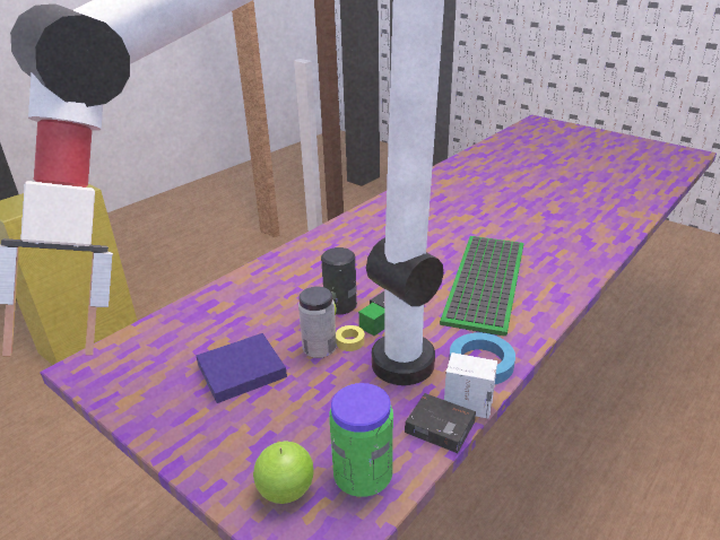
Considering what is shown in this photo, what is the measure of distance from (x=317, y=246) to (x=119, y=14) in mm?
863

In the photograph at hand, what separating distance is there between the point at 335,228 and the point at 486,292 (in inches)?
18.13

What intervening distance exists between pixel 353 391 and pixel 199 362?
1.188ft

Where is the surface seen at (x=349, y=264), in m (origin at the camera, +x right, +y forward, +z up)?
(-0.019, 1.129, 0.010)

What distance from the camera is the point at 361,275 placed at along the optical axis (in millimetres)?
1308

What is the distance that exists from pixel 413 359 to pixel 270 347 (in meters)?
0.26

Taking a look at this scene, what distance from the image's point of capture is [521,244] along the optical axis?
137.8 centimetres

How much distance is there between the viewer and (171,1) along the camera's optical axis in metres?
0.60

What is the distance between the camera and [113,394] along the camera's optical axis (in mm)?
1012

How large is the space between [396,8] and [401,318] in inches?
18.18

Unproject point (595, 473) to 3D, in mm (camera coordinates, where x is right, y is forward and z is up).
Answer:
(779, 1916, -677)

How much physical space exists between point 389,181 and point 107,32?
40.6 centimetres

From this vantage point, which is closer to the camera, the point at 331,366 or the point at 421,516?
the point at 331,366

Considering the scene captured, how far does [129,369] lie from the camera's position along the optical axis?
1064 mm

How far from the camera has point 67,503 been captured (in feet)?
6.27

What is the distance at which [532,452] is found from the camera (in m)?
2.00

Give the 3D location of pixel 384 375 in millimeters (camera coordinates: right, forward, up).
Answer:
(43, 1003, -180)

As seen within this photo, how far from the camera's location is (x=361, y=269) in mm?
1328

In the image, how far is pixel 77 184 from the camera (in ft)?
2.01
